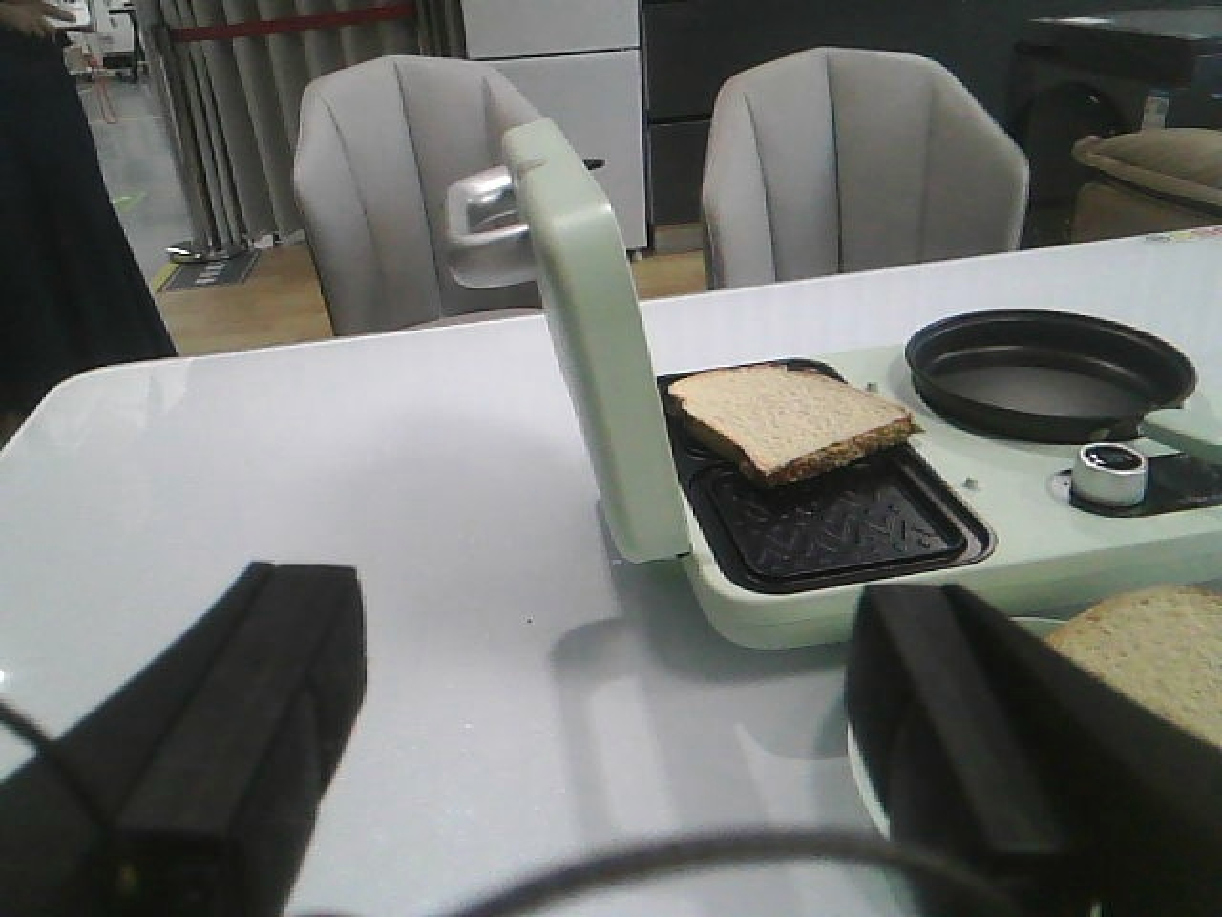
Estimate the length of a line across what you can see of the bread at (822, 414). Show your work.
Actual size: about 11.7 cm
Endpoints: (695, 435), (891, 403)
Size in pixels = sqrt((891 - 695)^2 + (435 - 403)^2) = 199 px
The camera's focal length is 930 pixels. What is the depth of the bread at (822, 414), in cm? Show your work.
Depth = focal length * actual size / size in pixels = 930 * 11.7 / 199 = 54.7 cm
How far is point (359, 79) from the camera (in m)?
1.632
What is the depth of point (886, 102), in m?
1.397
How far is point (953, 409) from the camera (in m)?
0.556
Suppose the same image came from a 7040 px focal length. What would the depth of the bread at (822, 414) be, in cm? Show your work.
Depth = focal length * actual size / size in pixels = 7040 * 11.7 / 199 = 413.9 cm
